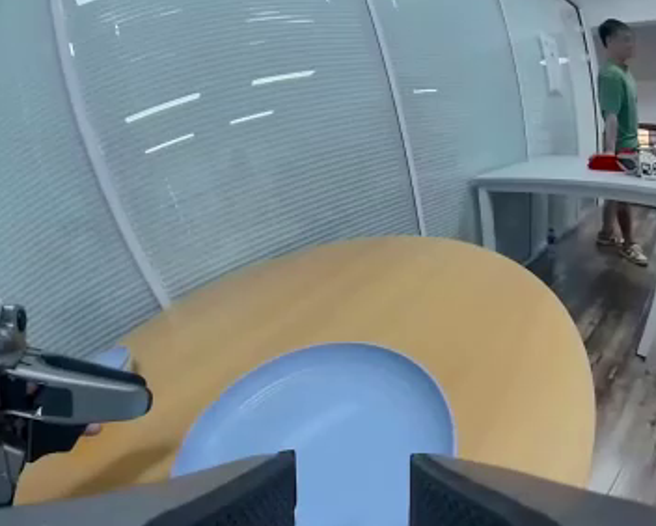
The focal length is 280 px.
> If I'm looking through this camera, how far away is the large light-blue plate located at x=312, y=441? Use centimeters.
Approximately 24 cm
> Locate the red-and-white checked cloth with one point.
I can't spot any red-and-white checked cloth.
